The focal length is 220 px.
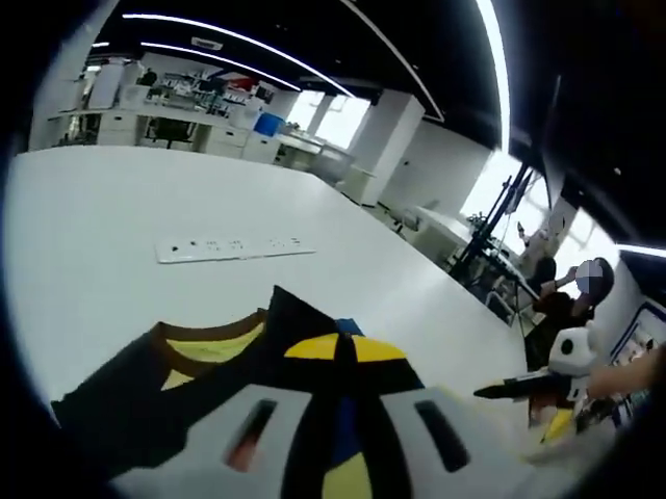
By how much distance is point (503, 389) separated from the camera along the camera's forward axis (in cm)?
19.6

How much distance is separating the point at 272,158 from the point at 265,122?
17.85 inches

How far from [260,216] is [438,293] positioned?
468 millimetres

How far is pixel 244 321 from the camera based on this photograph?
0.695ft

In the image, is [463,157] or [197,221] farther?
[463,157]

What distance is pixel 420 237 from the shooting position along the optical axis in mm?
2487

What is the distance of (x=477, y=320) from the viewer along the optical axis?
18.78 inches

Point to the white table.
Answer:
[94, 228]

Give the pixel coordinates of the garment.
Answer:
(147, 400)

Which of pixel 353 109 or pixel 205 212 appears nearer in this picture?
pixel 205 212

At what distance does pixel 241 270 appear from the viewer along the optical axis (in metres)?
0.286

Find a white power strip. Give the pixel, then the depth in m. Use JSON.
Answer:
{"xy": [235, 247], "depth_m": 0.322}

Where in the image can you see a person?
[567, 300]

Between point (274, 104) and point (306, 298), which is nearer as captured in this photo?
point (306, 298)

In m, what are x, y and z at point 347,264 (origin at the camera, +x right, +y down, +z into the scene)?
(0.008, 0.045, 0.444)

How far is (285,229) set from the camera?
17.86 inches

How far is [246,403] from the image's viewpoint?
4.9 cm

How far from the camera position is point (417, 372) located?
25.5cm

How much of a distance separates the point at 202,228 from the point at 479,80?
3.659 m

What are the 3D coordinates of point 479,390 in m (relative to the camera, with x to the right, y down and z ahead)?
(0.199, 0.217, 0.218)

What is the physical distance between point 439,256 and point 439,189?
2662 mm
